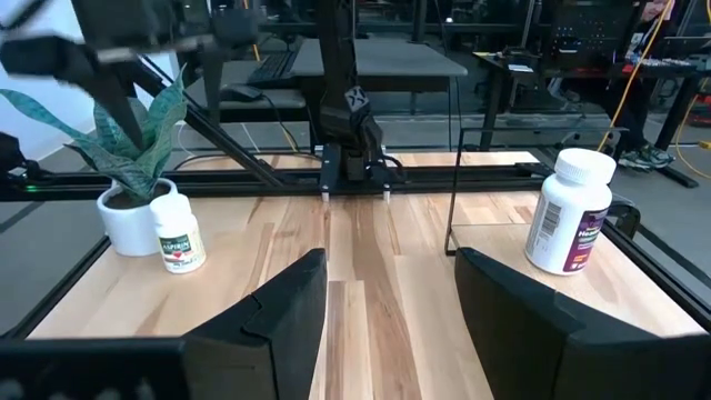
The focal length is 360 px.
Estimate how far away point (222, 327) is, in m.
0.06
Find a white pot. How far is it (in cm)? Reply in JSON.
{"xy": [129, 223], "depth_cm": 45.7}
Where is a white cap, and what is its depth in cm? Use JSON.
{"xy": [583, 166], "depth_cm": 35.0}
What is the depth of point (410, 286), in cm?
44.8
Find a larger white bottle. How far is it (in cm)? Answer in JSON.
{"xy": [576, 195], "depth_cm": 35.0}
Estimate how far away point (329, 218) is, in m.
0.57
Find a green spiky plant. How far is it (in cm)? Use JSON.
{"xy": [129, 165], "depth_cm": 43.2}
